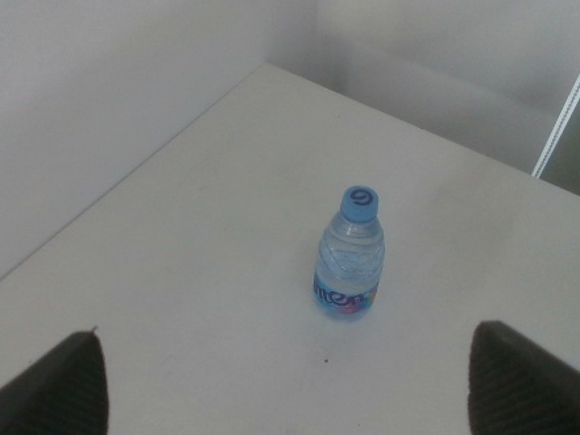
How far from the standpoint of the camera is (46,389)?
9.0 centimetres

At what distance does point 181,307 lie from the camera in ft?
2.089

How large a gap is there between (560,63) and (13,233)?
73.7 centimetres

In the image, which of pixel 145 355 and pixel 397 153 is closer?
pixel 145 355

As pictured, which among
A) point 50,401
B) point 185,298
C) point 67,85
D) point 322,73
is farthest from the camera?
point 322,73

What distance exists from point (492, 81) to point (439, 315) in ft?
1.466

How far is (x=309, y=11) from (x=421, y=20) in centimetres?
17.6

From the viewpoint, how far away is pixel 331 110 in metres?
0.845

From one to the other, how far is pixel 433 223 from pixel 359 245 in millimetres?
208

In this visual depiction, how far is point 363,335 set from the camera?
612mm

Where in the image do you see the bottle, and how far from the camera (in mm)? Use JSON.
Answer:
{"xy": [349, 256], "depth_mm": 542}

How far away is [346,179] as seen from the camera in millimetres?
757

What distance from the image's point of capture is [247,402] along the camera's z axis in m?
0.568

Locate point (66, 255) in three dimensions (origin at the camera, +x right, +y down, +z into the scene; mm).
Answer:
(-258, 43, 683)

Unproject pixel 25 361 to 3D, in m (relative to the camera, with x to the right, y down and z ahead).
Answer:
(-0.266, 0.146, 0.596)

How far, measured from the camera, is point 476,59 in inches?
35.72

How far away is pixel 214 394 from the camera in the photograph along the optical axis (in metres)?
0.573

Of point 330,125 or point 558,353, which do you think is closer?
point 558,353
